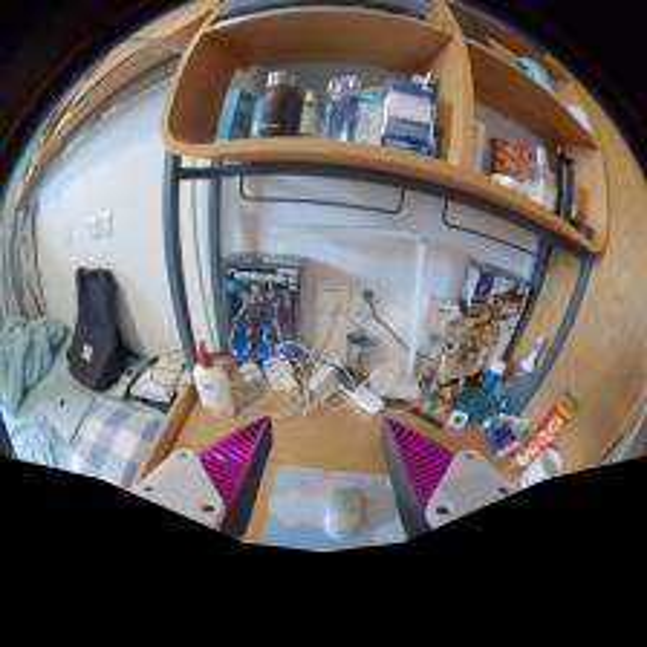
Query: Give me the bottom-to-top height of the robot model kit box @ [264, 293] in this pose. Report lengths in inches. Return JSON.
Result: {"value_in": 11.9}
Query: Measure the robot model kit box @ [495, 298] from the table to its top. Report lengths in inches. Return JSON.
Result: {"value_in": 14.1}
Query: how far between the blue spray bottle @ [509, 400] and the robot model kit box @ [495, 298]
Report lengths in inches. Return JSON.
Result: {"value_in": 11.9}
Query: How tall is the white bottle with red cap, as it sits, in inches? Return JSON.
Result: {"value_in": 6.2}
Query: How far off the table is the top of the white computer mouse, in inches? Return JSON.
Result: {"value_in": 1.8}
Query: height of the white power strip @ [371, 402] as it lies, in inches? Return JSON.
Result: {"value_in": 1.7}
